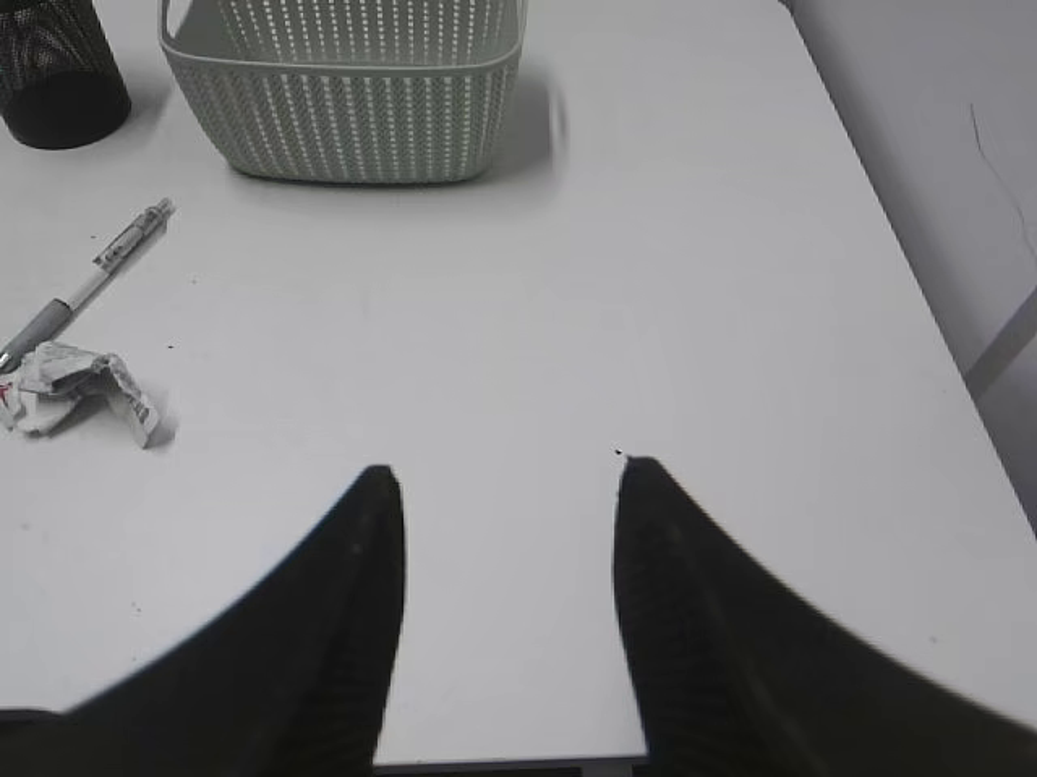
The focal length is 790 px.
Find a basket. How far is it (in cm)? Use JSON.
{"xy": [358, 97], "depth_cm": 43.4}
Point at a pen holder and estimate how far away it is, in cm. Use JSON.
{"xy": [57, 73], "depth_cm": 48.2}
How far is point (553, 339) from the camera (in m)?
0.42
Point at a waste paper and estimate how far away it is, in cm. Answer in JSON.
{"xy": [73, 390], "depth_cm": 37.7}
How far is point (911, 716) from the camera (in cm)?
6.2
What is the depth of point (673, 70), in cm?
58.3
